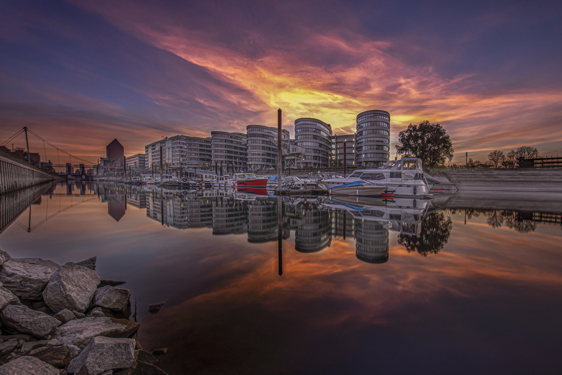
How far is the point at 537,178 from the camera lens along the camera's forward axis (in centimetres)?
4153

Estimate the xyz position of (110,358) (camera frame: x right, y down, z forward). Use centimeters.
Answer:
(-177, 179, 264)

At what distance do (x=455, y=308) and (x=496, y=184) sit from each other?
53.4 meters

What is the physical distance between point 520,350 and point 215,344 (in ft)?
12.6

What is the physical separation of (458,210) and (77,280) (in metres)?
20.2

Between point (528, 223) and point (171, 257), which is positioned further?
point (528, 223)

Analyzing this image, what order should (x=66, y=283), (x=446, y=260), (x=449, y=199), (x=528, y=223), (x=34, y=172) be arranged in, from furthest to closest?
1. (x=34, y=172)
2. (x=449, y=199)
3. (x=528, y=223)
4. (x=446, y=260)
5. (x=66, y=283)

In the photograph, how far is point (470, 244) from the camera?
25.8ft

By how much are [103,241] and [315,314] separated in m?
8.37

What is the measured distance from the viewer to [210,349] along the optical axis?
10.3 ft

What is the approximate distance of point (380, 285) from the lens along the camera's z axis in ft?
16.0

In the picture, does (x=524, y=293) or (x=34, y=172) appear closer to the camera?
(x=524, y=293)

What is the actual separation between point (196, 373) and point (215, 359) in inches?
9.9

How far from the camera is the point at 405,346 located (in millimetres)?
3019

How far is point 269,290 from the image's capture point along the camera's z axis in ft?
15.6

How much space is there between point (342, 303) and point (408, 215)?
11.9 meters

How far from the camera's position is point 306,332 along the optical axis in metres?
3.39

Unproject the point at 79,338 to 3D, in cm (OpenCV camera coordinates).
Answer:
(-246, 186, 313)

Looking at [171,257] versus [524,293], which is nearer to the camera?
[524,293]

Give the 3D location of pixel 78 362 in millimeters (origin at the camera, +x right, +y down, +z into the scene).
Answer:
(-2045, 1783, 2580)

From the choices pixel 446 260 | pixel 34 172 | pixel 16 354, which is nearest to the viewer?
pixel 16 354

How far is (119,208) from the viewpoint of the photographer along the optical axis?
1956 centimetres

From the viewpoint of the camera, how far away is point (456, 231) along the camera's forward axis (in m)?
9.74
